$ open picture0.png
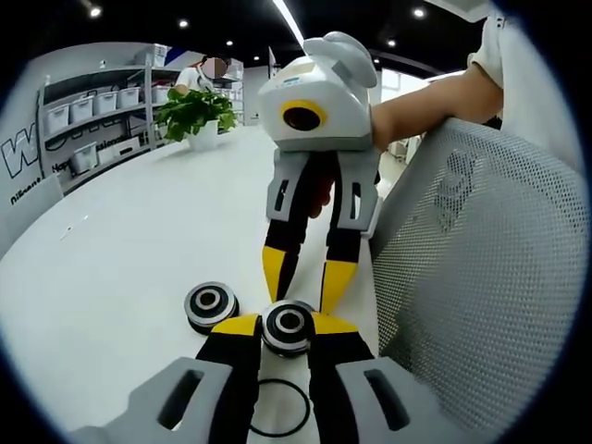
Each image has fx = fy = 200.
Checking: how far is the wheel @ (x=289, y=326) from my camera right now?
0.120 m.

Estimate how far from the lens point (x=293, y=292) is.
0.168 m.

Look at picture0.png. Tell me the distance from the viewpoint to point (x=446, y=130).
0.160 m.

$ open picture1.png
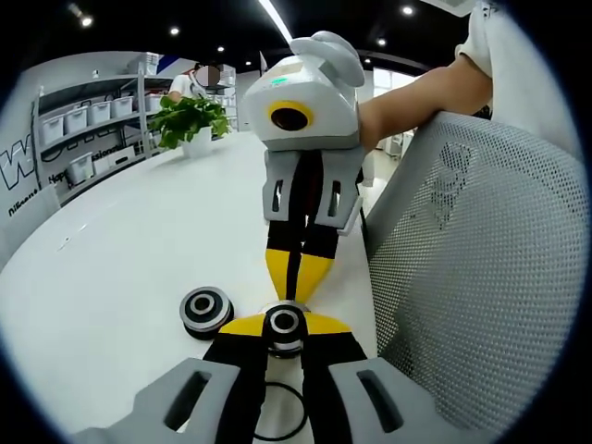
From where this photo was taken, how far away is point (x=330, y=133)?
0.117 m.

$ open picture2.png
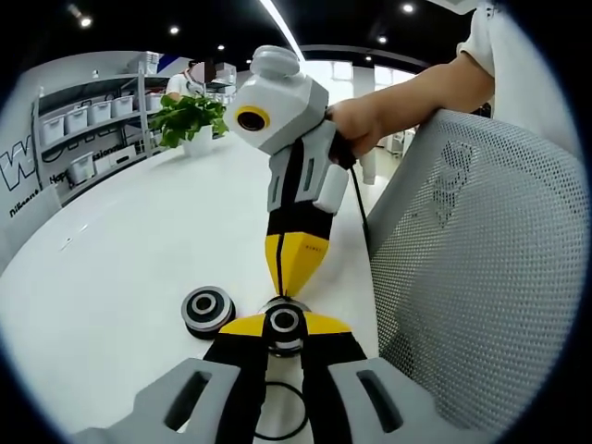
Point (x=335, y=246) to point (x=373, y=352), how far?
0.129 m.

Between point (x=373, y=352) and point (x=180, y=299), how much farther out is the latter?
0.041 m.

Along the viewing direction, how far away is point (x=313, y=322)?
0.098 m.

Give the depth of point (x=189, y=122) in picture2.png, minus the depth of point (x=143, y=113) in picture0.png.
-1.134 m.

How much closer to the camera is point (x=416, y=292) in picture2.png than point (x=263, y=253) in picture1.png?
0.072 m.

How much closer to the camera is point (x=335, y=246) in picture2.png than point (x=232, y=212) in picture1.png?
0.076 m.

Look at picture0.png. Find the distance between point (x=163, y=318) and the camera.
0.129 m.

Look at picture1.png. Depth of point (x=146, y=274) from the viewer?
0.176 m.

